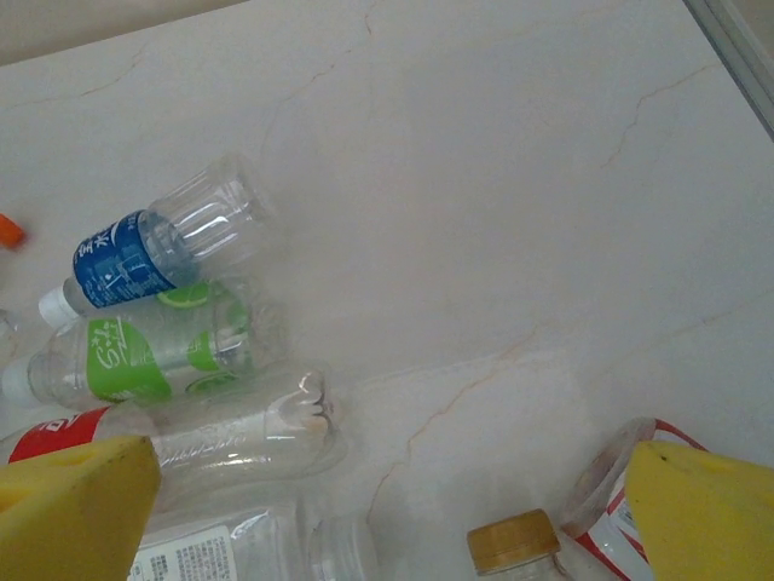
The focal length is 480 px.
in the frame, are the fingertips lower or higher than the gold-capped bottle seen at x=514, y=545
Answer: In the frame, the fingertips appear higher than the gold-capped bottle seen at x=514, y=545.
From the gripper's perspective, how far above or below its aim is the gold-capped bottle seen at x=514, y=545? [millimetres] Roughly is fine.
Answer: A correction of 122 mm down.
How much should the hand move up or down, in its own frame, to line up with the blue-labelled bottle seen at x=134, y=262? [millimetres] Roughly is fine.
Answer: It's 37 mm down in the gripper's frame.
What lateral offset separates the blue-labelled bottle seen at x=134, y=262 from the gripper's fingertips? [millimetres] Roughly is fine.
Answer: My estimate is 149 mm to the left.
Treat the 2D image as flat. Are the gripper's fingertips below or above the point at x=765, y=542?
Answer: In the 2D image, the gripper's fingertips are above the point at x=765, y=542.
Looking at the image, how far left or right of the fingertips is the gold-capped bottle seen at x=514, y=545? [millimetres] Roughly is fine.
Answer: Close to 55 mm to the right.
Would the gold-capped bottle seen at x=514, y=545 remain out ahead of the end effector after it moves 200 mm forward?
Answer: No
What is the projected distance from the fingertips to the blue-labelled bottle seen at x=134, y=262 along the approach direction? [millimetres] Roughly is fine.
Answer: Close to 183 mm.
